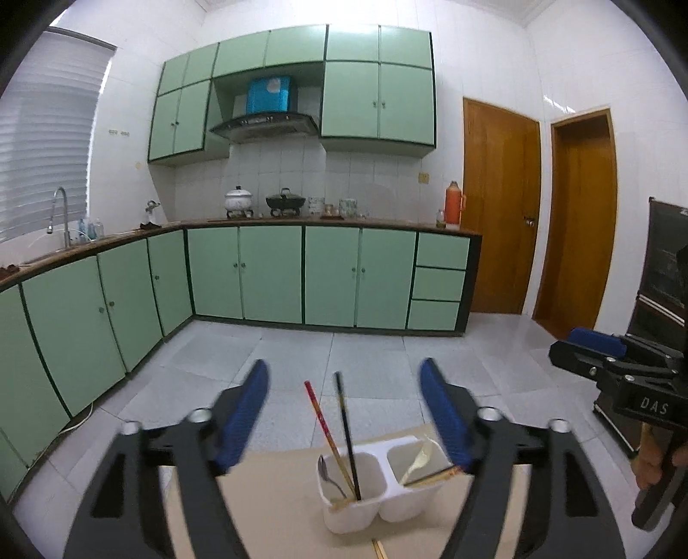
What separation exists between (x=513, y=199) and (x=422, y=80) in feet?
4.369

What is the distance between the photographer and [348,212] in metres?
1.686

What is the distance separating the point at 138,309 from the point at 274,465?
4.631ft

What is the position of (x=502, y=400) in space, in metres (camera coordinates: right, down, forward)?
(0.853, 0.581, 1.137)

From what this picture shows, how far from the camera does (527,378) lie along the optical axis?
1299 millimetres

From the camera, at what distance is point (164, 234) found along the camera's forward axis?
1.441 m

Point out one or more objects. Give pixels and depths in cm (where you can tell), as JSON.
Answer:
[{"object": "red chopstick", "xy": [321, 421]}, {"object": "tan tabletop", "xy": [275, 508], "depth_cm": 27.2}, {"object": "black chopstick", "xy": [346, 430]}, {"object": "black appliance", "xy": [658, 301]}, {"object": "metal spoon", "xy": [323, 467], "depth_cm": 24.2}, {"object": "white two-compartment utensil holder", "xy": [348, 516], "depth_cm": 21.4}]

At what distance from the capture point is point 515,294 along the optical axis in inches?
87.68

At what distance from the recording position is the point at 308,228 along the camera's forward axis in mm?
1633

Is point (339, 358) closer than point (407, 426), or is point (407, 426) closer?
point (407, 426)

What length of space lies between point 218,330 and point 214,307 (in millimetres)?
202

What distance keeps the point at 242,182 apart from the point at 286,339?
140.9 cm

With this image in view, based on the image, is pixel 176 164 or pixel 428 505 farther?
pixel 176 164

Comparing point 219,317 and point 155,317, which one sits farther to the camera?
point 219,317

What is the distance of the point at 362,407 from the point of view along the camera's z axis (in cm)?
116.2

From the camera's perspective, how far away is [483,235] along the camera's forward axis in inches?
81.57

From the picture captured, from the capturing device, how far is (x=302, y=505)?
0.923ft

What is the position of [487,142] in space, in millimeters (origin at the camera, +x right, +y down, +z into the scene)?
(1268, -1319, 1786)
